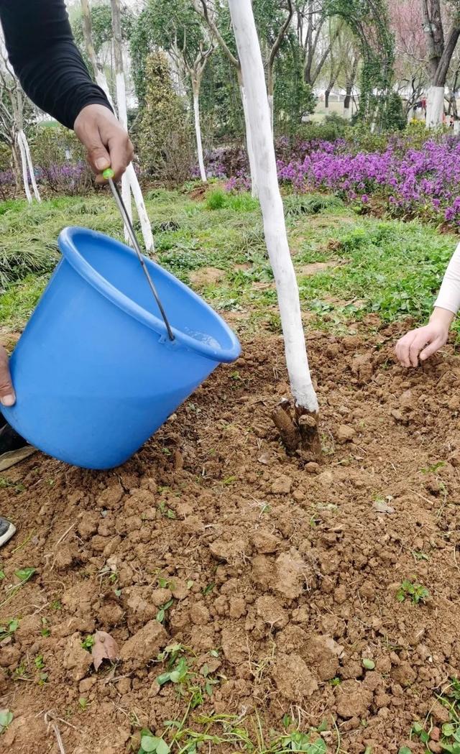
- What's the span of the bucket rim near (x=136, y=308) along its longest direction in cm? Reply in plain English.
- Along its longest axis, the bucket rim near (x=136, y=308) measures 30.9 cm.
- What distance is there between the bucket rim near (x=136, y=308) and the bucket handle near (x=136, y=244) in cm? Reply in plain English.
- The segment joining the bucket rim near (x=136, y=308) and the bucket handle near (x=136, y=244) has a length of 9.9 cm.
